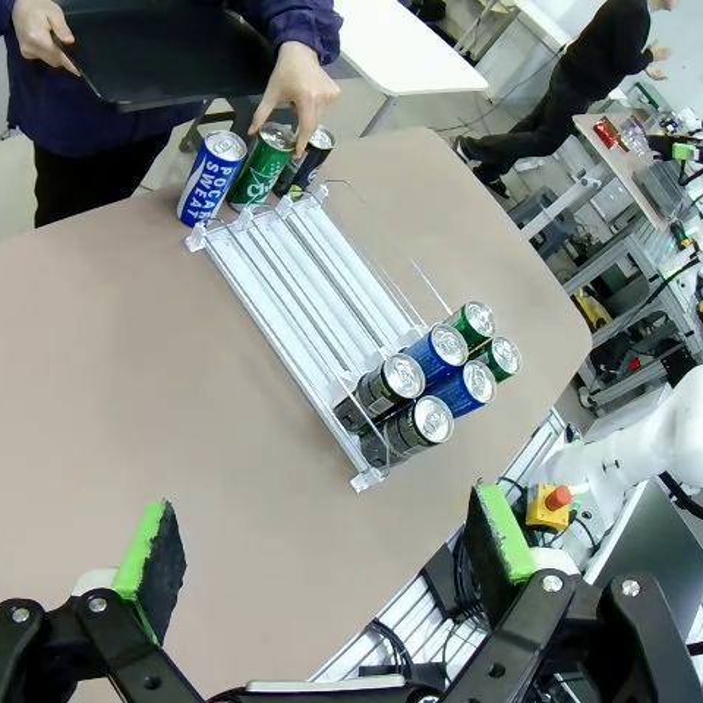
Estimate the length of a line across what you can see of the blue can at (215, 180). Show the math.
Physical span ≈ 5.0 cm
Opposite edges: (192, 171), (230, 187)
Span in the image = sqrt((230 - 192)^2 + (187 - 171)^2) = 41 px
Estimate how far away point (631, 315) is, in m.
1.93
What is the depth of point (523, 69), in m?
3.06
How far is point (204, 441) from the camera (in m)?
0.56
